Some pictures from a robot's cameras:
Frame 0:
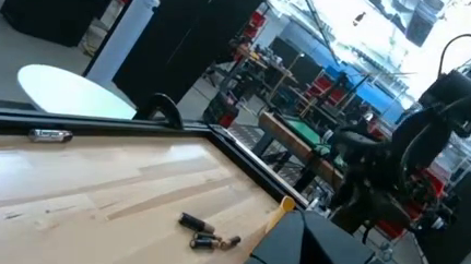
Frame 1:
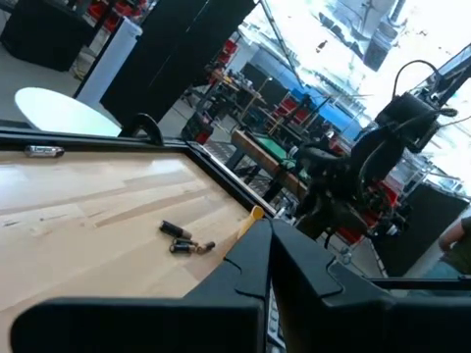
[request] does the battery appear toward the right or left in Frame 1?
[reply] left
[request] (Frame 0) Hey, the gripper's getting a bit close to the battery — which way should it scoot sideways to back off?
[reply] right
